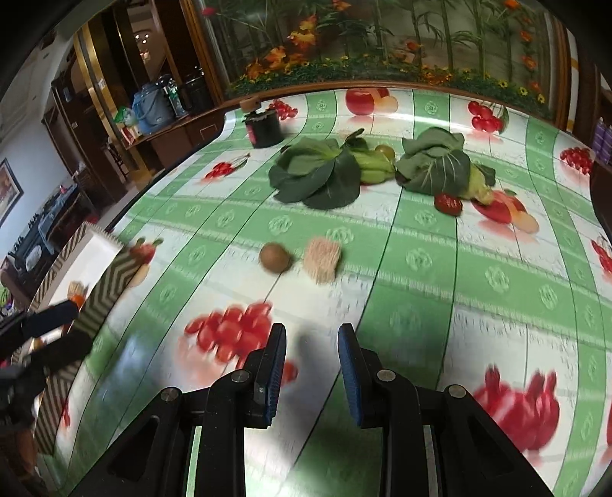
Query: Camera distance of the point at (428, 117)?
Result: Depth: 27.8 cm.
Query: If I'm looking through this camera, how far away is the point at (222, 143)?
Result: It's 43.3 cm away.
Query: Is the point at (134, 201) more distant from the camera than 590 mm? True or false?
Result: false
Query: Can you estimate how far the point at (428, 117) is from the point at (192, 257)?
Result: My estimate is 38.7 cm.
